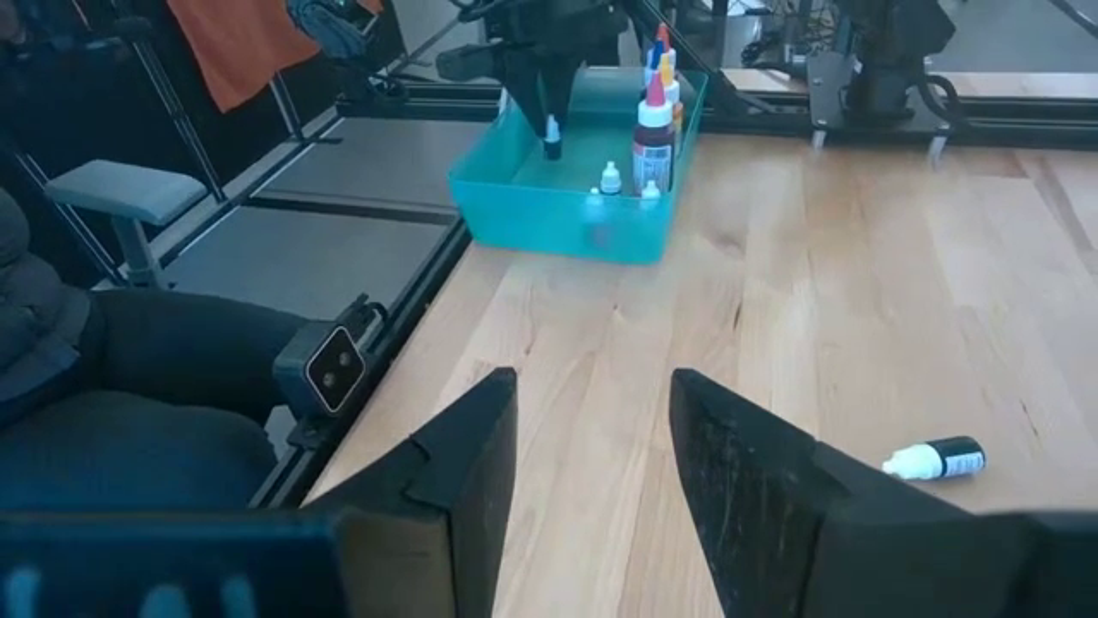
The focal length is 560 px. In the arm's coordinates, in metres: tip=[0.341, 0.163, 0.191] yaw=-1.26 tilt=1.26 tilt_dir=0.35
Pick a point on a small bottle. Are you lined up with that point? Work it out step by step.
Small bottle: at (944, 457)
Spot straight below the gripper: below the picture
Gap right in the picture ≈ 0.180 m
Gap up in the picture ≈ 0.102 m
Picture right, in the arm's axes = (cos(yaw), sin(yaw)) = (cos(-1.26), sin(-1.26)) = (0.306, -0.952)
Picture up, in the arm's axes = (-sin(yaw), cos(yaw)) = (0.952, 0.306)
Move = gap right · picture right + gap up · picture up = 0.180 · (0.306, -0.952) + 0.102 · (0.952, 0.306) = (0.152, -0.140) m
New position = tip + move = (0.341, 0.163) + (0.152, -0.140) = (0.493, 0.023) m
Distance to move = √(0.152² + (-0.140)²) = 0.207 m
Lined up (within 0.02 m)? 0.207 ≥ 0.02, so no
